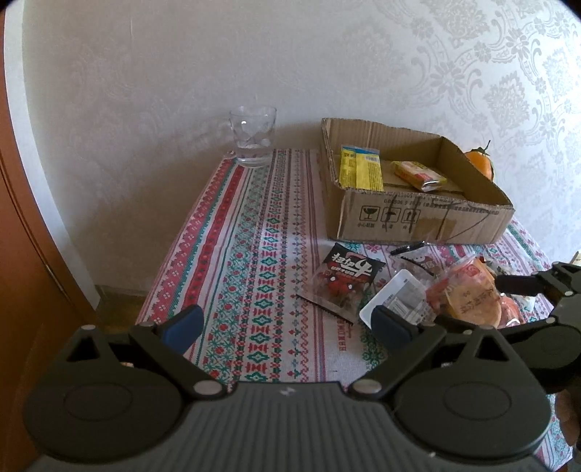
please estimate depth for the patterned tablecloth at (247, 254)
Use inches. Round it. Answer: 11 in.
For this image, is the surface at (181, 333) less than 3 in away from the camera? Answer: No.
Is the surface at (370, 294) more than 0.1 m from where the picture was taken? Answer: Yes.
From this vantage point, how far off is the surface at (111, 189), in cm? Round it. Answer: 56 cm.
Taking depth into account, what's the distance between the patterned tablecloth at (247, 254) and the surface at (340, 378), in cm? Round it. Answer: 16 cm.
